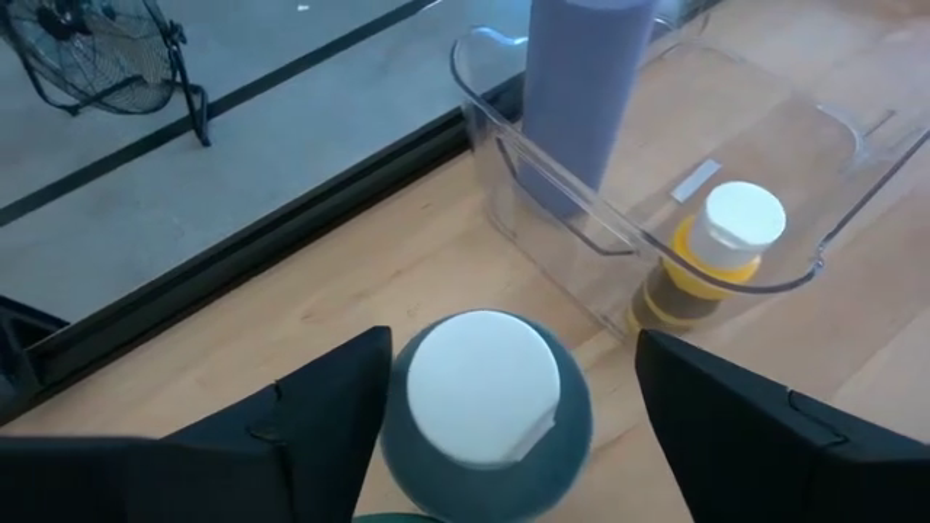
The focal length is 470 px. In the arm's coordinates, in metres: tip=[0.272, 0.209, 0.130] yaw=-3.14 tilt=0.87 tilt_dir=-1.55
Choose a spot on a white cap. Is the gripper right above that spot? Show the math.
White cap: at (484, 395)
Spot straight below the gripper: (512, 348)
Error right in the image ≈ -0.007 m
Error up in the image ≈ -0.017 m
Image right, in the arm's axes = (cos(yaw), sin(yaw)) = (cos(-3.14), sin(-3.14)) = (-1.000, -0.002)
Image up, in the arm's axes = (-sin(yaw), cos(yaw)) = (0.002, -1.000)
Move = error right × image right + error up × image up = -0.007 × (-1.000, -0.002) + (-0.017) × (0.002, -1.000) = (0.007, 0.017) m
Goal = tip + move = (0.272, 0.209) + (0.007, 0.017) = (0.279, 0.226) m
Distance to move = √(0.007² + 0.017²) = 0.018 m
Lined up (within 0.02 m)? 0.018 < 0.02, so yes
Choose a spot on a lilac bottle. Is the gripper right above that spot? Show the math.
Lilac bottle: at (583, 73)
Spot straight below the gripper: (512, 348)
Error right in the image ≈ 0.036 m
Error up in the image ≈ 0.126 m
Image right, in the arm's axes = (cos(yaw), sin(yaw)) = (cos(-3.14), sin(-3.14)) = (-1.000, -0.002)
Image up, in the arm's axes = (-sin(yaw), cos(yaw)) = (0.002, -1.000)
Move = error right × image right + error up × image up = 0.036 × (-1.000, -0.002) + 0.126 × (0.002, -1.000) = (-0.036, -0.126) m
Goal = tip + move = (0.272, 0.209) + (-0.036, -0.126) = (0.236, 0.083) m
Distance to move = √((-0.036)² + (-0.126)²) = 0.131 m
Lined up (within 0.02 m)? 0.131 ≥ 0.02, so no
